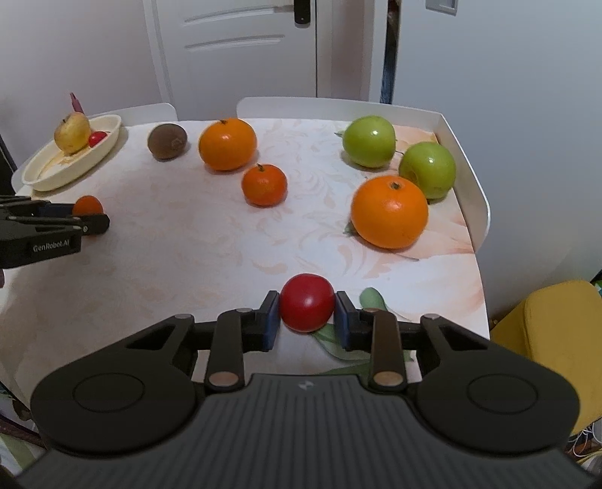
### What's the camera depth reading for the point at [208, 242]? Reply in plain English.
The z-distance from the camera to the point at [208, 242] is 211 mm.

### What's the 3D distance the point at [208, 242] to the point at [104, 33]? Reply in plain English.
The straight-line distance between the point at [208, 242] and the point at [104, 33] is 1217 mm.

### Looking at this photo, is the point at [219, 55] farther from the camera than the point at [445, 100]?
yep

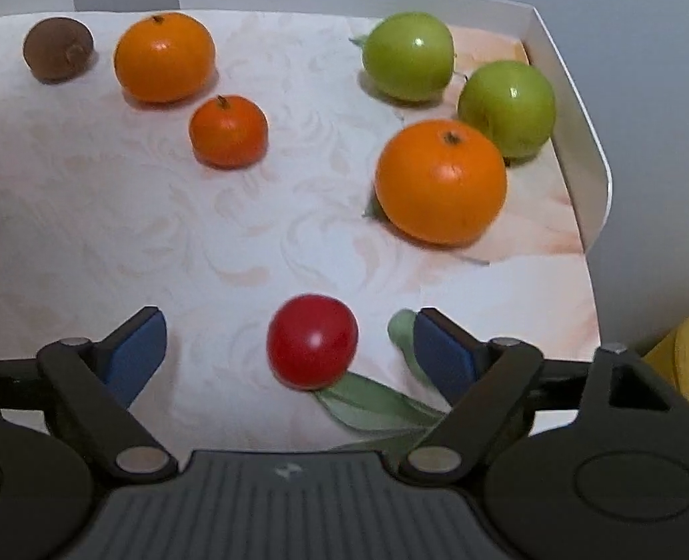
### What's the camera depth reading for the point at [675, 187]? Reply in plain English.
The z-distance from the camera to the point at [675, 187] is 514 mm.

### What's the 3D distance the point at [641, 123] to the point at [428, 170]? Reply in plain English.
The straight-line distance between the point at [641, 123] and the point at [428, 170] is 408 mm.

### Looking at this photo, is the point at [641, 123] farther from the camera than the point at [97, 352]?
yep

